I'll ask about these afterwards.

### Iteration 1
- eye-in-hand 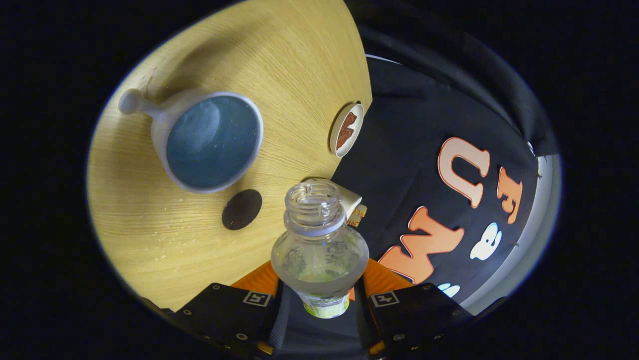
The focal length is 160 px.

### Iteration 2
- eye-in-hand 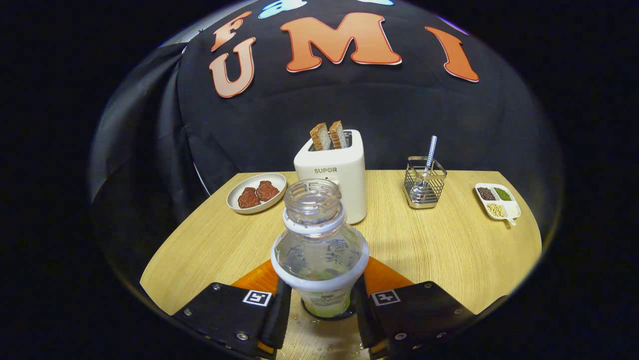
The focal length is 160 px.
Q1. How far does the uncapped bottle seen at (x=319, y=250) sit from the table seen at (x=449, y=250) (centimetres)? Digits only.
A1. 27.5

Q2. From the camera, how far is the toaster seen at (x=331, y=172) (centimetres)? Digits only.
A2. 25.2

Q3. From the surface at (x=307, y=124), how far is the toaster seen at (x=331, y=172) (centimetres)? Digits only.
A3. 34.3

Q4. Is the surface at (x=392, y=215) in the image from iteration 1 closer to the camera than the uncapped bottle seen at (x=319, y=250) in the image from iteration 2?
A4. No.

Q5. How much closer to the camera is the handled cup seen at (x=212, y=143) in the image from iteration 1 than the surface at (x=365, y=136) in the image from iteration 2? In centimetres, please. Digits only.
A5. 34.1

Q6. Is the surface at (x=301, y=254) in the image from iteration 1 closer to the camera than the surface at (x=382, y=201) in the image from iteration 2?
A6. Yes.

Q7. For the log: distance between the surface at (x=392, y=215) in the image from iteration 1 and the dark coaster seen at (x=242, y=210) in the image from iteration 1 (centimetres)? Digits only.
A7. 55.6

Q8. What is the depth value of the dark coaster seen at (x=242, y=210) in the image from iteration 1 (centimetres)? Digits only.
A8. 29.1

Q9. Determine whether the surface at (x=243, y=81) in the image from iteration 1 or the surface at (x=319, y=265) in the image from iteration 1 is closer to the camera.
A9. surface at (x=319, y=265) in the image from iteration 1

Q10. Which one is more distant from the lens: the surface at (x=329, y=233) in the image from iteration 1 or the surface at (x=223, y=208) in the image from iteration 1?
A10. surface at (x=223, y=208) in the image from iteration 1

